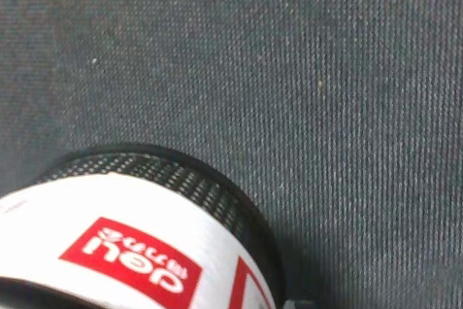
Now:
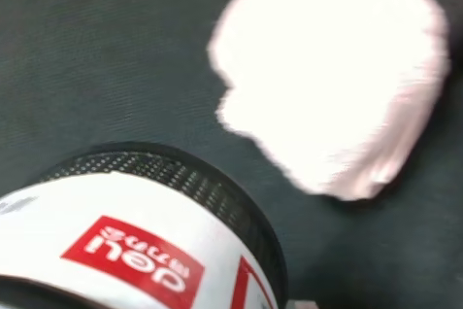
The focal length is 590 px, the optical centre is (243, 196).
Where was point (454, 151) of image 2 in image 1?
out of view
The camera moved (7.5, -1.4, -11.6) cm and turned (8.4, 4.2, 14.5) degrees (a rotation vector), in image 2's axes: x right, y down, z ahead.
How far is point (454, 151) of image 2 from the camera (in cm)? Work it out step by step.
Same point in image 1: out of view, so can't triangulate
Depth by eye ≈ 30.5 cm
